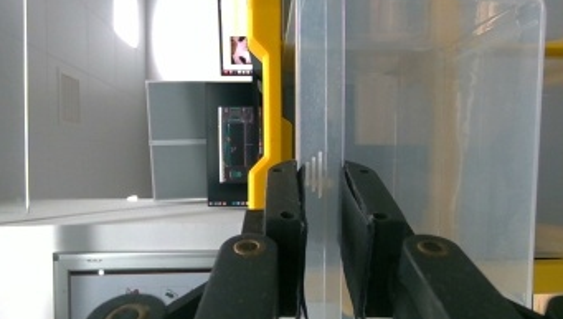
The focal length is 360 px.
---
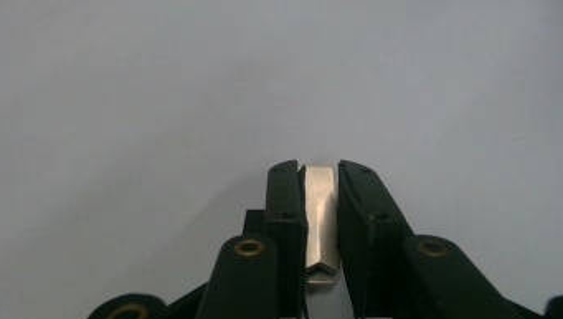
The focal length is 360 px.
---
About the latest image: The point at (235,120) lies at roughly 0.13 meters from the camera.
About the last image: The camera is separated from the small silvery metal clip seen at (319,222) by 0.09 meters.
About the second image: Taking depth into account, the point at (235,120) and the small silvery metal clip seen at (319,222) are 0.06 meters apart.
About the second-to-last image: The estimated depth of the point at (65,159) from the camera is 2.67 meters.
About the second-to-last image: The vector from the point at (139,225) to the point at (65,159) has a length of 1.75 meters.
